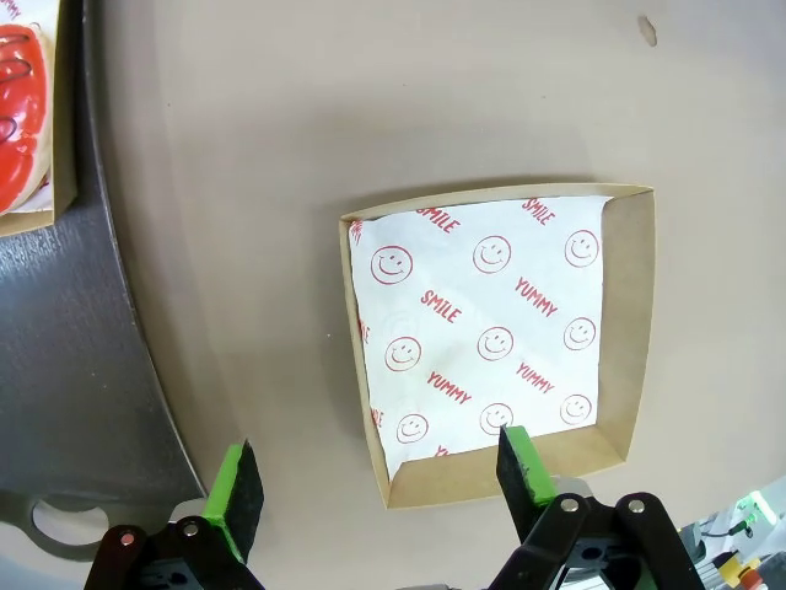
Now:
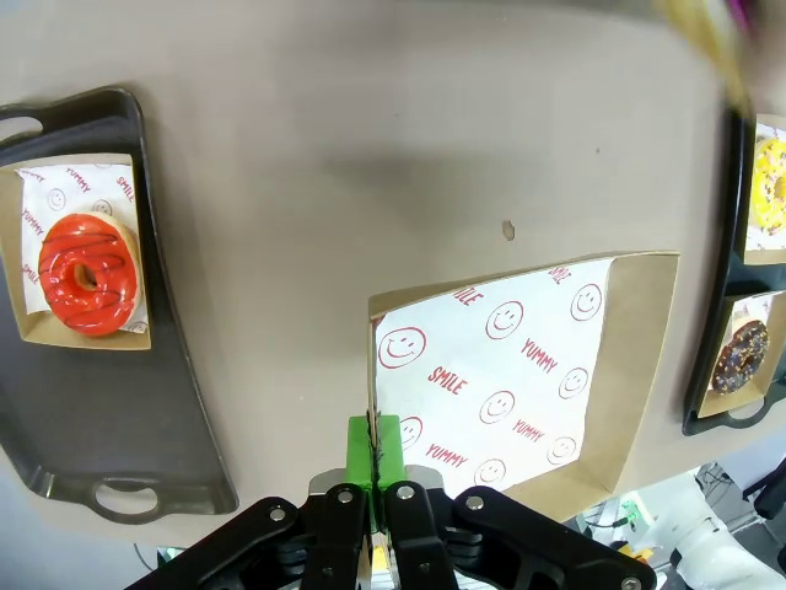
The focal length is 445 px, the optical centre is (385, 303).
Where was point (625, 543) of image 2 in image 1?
[734, 554]
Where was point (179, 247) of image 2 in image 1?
[125, 66]
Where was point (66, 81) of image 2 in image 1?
out of view
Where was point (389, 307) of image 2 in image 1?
moved
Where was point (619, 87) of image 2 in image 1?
out of view
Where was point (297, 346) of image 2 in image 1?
[319, 223]
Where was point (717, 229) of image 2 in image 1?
out of view
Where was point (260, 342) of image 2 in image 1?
[252, 220]
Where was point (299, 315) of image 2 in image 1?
[320, 161]
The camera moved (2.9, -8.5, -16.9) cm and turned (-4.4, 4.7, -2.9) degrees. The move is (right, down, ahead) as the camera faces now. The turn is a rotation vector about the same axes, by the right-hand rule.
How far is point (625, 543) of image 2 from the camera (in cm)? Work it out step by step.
Same point in image 1: (734, 554)
Lens distortion: too large to triangulate
Depth ≈ 76.5 cm
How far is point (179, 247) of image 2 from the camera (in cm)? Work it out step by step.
Same point in image 1: (125, 66)
Lens distortion: too large to triangulate
Depth ≈ 31.1 cm
